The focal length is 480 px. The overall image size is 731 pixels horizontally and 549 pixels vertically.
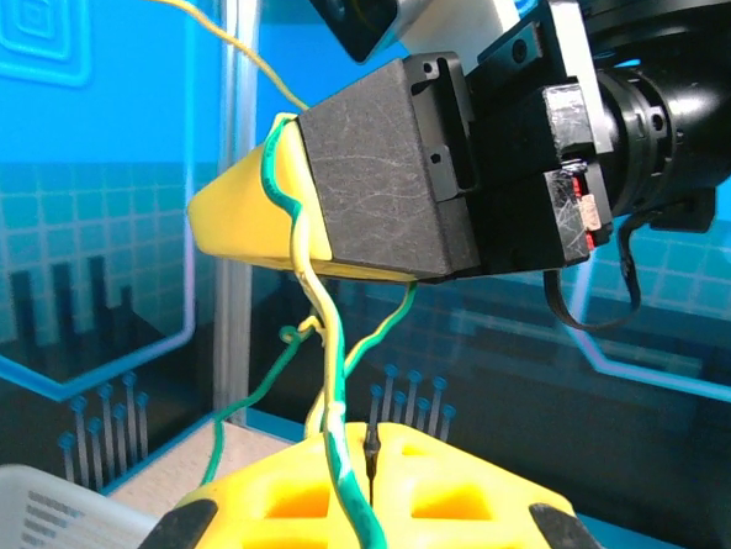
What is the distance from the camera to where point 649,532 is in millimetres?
615

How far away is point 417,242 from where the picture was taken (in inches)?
4.93

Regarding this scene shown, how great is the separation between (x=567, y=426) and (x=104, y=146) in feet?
2.164

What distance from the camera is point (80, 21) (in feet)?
1.570

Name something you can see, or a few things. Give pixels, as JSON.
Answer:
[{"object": "yellow-green cable", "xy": [327, 349]}]

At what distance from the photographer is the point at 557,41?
116 mm

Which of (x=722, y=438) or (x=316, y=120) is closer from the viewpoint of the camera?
(x=316, y=120)

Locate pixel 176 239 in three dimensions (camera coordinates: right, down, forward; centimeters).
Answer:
(-25.8, -4.7, 65.5)

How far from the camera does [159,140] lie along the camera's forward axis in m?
0.598

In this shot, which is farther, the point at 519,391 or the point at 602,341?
the point at 519,391

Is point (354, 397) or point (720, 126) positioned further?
point (354, 397)

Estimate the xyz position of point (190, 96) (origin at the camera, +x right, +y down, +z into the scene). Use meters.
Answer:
(-0.231, -0.234, 0.629)

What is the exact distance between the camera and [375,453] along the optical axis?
0.078m

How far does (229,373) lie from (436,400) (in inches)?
13.46

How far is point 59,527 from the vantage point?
1.458 ft

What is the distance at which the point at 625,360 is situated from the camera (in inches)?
22.99

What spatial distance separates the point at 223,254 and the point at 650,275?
56.5 centimetres

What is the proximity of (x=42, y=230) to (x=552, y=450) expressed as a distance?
66.4 cm
